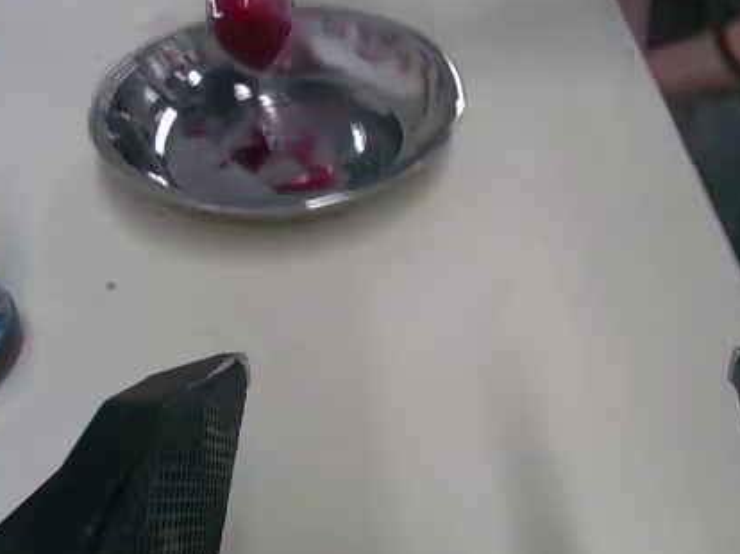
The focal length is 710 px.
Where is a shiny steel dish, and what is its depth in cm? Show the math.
Position in the image: (304, 136)
Edges: (95, 143), (462, 86)
Size in the image = √((462 − 95)² + (143 − 86)²) = 371 px
True size ≈ 13.4 cm
Depth = focal length × true size / size in the image = 710 × 13.4 / 371 = 25.6 cm
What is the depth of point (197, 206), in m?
0.23
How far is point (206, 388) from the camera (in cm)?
8.4
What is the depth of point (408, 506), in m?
0.18
